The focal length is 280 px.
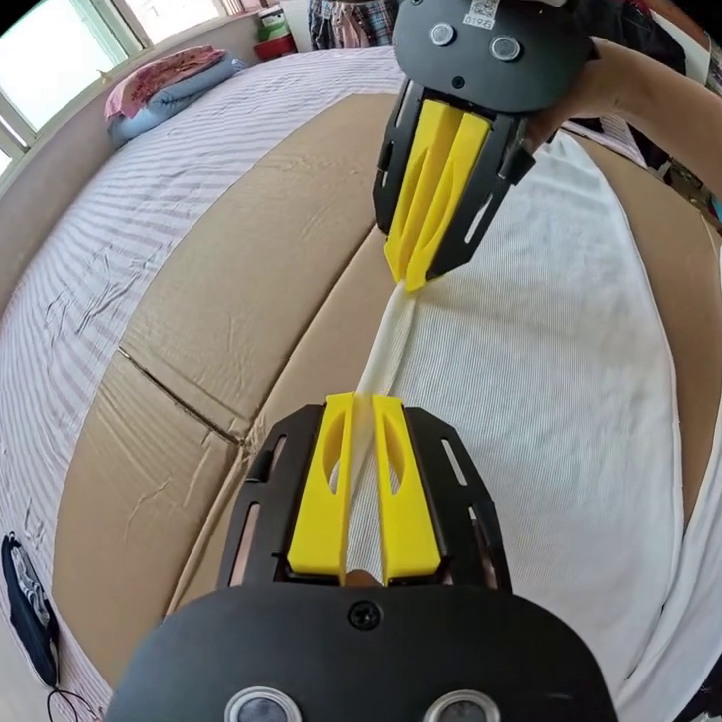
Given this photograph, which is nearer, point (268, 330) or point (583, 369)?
point (583, 369)

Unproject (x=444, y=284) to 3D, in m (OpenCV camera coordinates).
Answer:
(0.083, -0.077, 0.272)

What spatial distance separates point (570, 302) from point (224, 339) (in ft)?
1.24

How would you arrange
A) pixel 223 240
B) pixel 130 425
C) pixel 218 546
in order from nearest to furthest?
pixel 218 546 < pixel 130 425 < pixel 223 240

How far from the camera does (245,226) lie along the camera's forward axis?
0.37 m

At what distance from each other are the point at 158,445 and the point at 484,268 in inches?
16.20

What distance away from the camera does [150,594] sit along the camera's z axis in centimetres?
20.1

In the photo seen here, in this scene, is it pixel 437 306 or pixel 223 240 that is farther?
pixel 223 240

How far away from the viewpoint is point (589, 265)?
0.850ft

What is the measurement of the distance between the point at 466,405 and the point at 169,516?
32.7 cm

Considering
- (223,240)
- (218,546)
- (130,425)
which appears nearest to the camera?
(218,546)

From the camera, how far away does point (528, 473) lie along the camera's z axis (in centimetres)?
19.5

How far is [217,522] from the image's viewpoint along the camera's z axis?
8.86 inches

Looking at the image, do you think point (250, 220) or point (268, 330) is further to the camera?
point (250, 220)

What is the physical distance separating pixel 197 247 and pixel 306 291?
0.23 m

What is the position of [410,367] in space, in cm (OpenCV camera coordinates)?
(4.3, 0.5, 24.5)

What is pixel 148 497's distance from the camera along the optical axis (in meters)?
0.25

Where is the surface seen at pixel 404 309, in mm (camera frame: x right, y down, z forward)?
(41, -49, 266)

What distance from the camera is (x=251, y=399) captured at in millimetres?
266

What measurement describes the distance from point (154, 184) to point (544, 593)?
1165 mm

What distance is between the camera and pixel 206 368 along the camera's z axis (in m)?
0.29

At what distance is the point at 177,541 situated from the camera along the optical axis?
0.730 ft

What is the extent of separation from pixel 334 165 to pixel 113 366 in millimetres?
459
